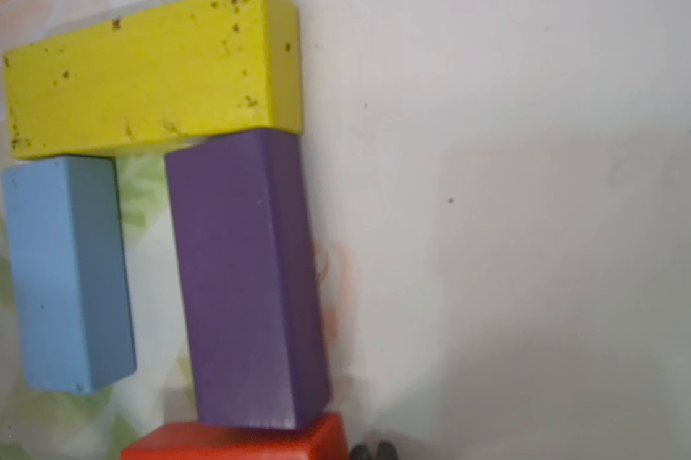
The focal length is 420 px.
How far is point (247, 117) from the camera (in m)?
0.09
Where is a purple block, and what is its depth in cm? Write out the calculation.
Pixel: (235, 181)
Endpoints: (182, 291), (314, 274)
Size in pixels = √((314 − 182)² + (291 − 274)²) = 133 px
Physical size ≈ 3.1 cm
Distance from the camera = focal length × physical size ÷ size in pixels = 420 × 3.1 ÷ 133 = 9.8 cm
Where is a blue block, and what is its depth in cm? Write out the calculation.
Pixel: (62, 191)
Endpoints: (13, 281), (124, 269)
Size in pixels = √((124 − 13)² + (281 − 269)²) = 112 px
Physical size ≈ 3.2 cm
Distance from the camera = focal length × physical size ÷ size in pixels = 420 × 3.2 ÷ 112 = 12.0 cm
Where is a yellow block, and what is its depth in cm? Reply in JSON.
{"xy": [182, 70], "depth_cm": 9.5}
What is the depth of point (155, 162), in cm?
11.9
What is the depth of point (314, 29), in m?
0.10
